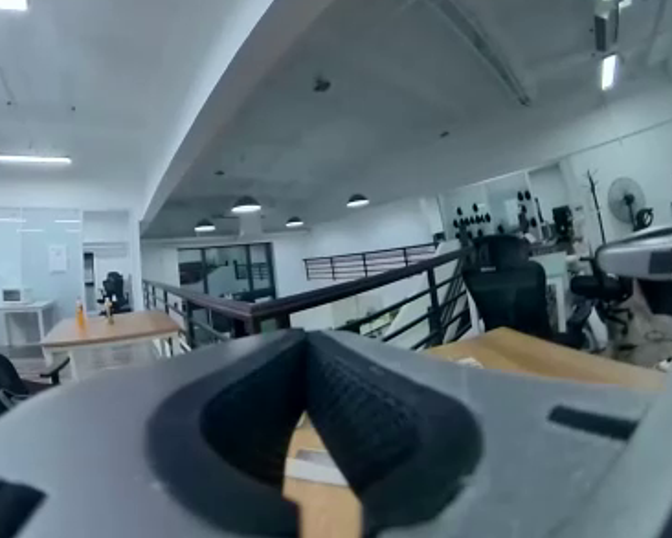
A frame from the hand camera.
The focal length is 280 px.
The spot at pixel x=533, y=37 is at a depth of 2.60 m.
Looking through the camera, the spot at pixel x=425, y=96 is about 4.10 m away.
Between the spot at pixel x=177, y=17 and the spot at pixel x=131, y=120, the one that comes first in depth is the spot at pixel x=177, y=17.
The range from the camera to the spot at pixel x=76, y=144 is 3.33 m.
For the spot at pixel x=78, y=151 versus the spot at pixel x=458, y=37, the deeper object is the spot at pixel x=78, y=151.
